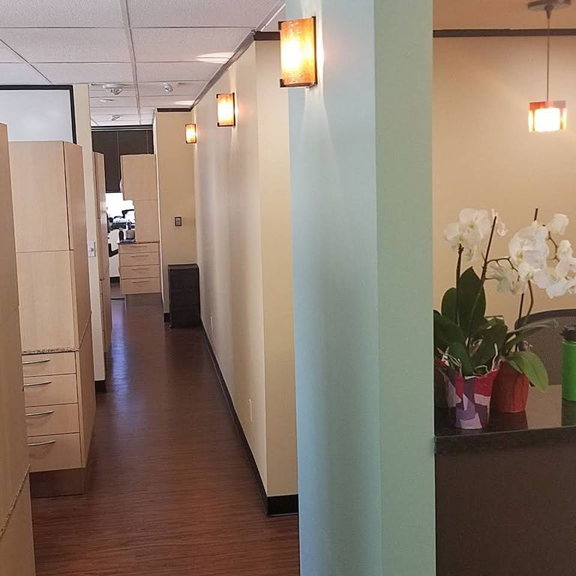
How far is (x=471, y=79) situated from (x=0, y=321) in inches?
118

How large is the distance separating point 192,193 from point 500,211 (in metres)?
5.83

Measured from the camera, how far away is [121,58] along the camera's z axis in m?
5.48

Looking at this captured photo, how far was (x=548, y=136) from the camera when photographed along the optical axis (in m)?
4.72

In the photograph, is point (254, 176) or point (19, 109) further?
point (19, 109)

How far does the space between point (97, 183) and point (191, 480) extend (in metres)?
3.32

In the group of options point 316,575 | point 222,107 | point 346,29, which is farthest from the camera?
point 222,107

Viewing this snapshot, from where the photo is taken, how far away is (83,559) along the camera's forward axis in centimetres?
389

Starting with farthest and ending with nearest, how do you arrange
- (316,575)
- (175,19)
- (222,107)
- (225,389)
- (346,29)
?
(225,389) → (222,107) → (175,19) → (316,575) → (346,29)

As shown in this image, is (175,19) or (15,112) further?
(15,112)

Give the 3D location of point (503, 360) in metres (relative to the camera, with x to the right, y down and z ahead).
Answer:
(0.52, 0.17, 1.99)

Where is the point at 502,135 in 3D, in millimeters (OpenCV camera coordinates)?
(1208, -858, 4676)

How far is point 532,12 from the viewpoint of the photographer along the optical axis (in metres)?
3.99

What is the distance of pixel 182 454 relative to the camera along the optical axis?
17.3 ft

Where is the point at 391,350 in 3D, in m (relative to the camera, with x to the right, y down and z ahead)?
(0.23, 0.14, 1.85)

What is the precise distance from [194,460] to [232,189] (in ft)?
5.75

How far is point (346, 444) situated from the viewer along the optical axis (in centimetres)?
224

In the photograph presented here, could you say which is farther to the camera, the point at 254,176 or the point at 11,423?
the point at 254,176

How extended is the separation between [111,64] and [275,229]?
92.4 inches

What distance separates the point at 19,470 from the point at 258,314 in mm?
1745

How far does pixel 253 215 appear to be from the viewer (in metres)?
4.41

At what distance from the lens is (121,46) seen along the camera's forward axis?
16.4 feet

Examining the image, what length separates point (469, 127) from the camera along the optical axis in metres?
4.64
